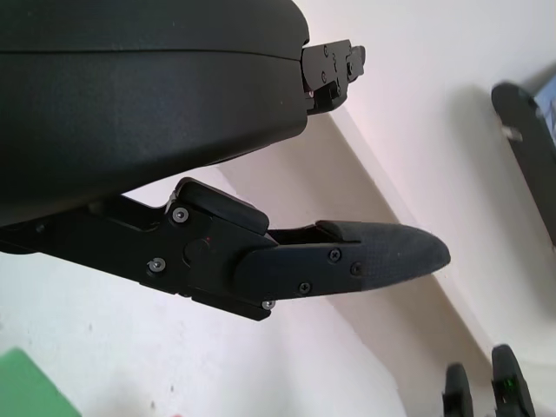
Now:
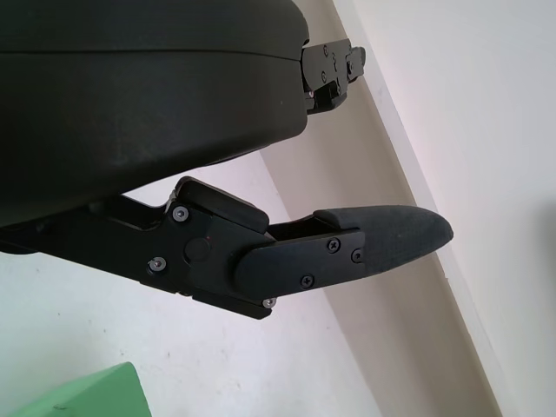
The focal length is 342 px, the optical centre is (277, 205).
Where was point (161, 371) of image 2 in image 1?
[97, 348]
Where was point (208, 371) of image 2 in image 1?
[152, 333]
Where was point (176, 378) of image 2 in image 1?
[117, 349]
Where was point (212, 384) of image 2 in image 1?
[160, 343]
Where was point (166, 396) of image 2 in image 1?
[109, 369]
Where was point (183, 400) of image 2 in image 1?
[130, 367]
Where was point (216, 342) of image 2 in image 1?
[156, 304]
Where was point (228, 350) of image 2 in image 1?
[170, 308]
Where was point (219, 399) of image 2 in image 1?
[171, 354]
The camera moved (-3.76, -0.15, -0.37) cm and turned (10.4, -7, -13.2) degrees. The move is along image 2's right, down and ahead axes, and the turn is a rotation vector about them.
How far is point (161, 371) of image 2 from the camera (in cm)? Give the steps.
In image 1: (97, 348)
Lens distortion: small
Corrected for the turn = (97, 348) rotated by (-10.4, 7, 13.2) degrees = (100, 372)
Disparity in x = 100 − 161 = -61 px
Pixels from centre = 100 − 277 = -177 px
Depth = (focal length × move right − pixels from centre × move ahead) ÷ disparity = (342 × (-3.76) − (-177) × (-0.37)) ÷ (-61) = (-1285.92 − 65.49) ÷ (-61) = -1351.41 ÷ (-61) = 22.2 cm
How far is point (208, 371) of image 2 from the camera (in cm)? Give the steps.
In image 1: (152, 333)
Lens distortion: small
Corrected for the turn = (152, 333) rotated by (-10.4, 7, 13.2) degrees = (156, 372)
Disparity in x = 156 − 208 = -52 px
Pixels from centre = 156 − 277 = -121 px
Depth = (focal length × move right − pixels from centre × move ahead) ÷ disparity = (342 × (-3.76) − (-121) × (-0.37)) ÷ (-52) = (-1285.92 − 44.77) ÷ (-52) = -1330.69 ÷ (-52) = 25.6 cm
